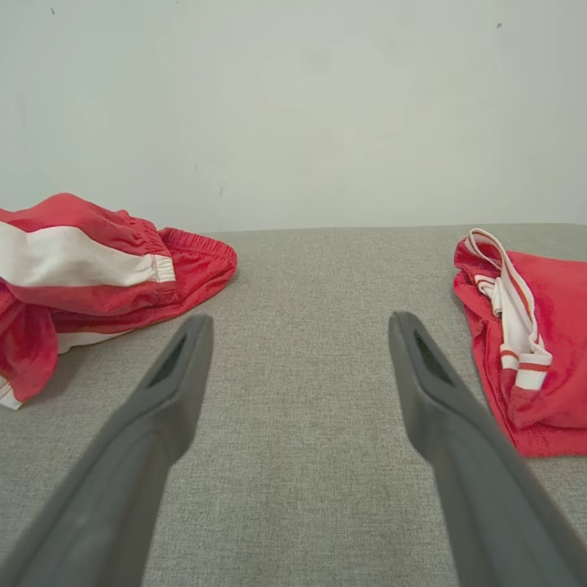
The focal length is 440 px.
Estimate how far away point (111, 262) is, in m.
0.27
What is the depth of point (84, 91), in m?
0.59
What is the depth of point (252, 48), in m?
0.56
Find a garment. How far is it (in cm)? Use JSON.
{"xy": [46, 291], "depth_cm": 23.8}
